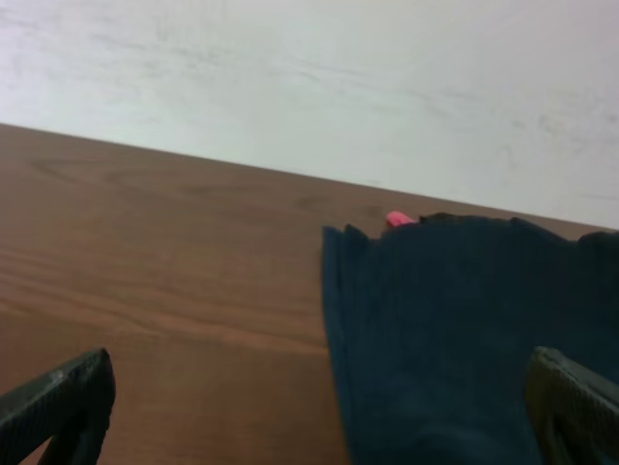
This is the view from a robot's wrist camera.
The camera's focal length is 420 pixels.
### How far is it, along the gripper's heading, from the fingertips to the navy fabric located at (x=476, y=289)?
27 cm

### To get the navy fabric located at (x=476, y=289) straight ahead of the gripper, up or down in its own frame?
down

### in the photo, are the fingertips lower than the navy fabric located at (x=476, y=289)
yes

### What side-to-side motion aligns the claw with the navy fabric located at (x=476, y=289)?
15 cm right

